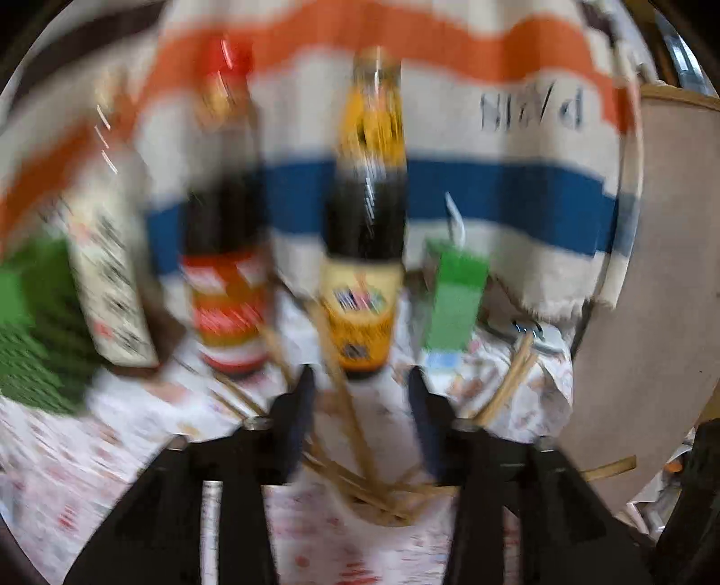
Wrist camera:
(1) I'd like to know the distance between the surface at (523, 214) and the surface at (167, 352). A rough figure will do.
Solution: 337 millimeters
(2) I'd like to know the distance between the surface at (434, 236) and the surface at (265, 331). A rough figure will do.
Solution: 173 millimeters
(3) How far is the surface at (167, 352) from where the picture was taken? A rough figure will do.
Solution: 206 millimeters
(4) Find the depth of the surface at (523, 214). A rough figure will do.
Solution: 199 millimeters
